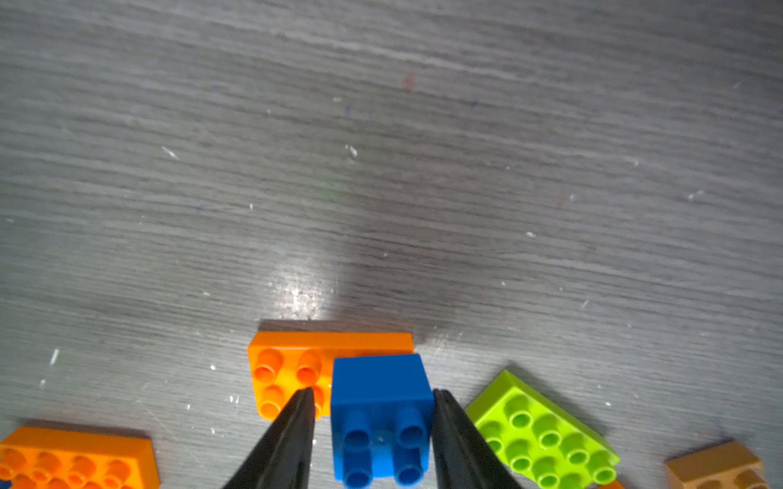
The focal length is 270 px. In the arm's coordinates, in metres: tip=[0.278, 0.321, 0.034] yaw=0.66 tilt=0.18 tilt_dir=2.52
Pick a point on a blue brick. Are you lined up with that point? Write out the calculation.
Blue brick: at (377, 377)
Where the gripper would land: (382, 402)
Error right in the picture ≈ -0.002 m
Error up in the picture ≈ 0.010 m
Picture right, in the arm's axes = (cos(yaw), sin(yaw)) = (cos(0.66), sin(0.66)) = (0.790, 0.613)
Picture up, in the arm's axes = (-sin(yaw), cos(yaw)) = (-0.613, 0.790)
Move = error right · picture right + error up · picture up = -0.002 · (0.790, 0.613) + 0.010 · (-0.613, 0.790) = (-0.008, 0.007) m
Target = tip + move = (0.278, 0.321) + (-0.008, 0.007) = (0.270, 0.328) m
Length of the move = √((-0.008)² + 0.007²) = 0.011 m
Lined up (within 0.02 m)? 0.011 < 0.02, so yes
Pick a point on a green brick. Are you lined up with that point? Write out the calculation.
Green brick: at (543, 427)
Where the gripper would land: (382, 402)
Error right in the picture ≈ 0.063 m
Error up in the picture ≈ -0.018 m
Picture right, in the arm's axes = (cos(yaw), sin(yaw)) = (cos(0.66), sin(0.66)) = (0.790, 0.613)
Picture up, in the arm's axes = (-sin(yaw), cos(yaw)) = (-0.613, 0.790)
Move = error right · picture right + error up · picture up = 0.063 · (0.790, 0.613) + (-0.018) · (-0.613, 0.790) = (0.061, 0.024) m
Target = tip + move = (0.278, 0.321) + (0.061, 0.024) = (0.339, 0.345) m
Length of the move = √(0.061² + 0.024²) = 0.066 m
Lined up (within 0.02 m)? 0.066 ≥ 0.02, so no
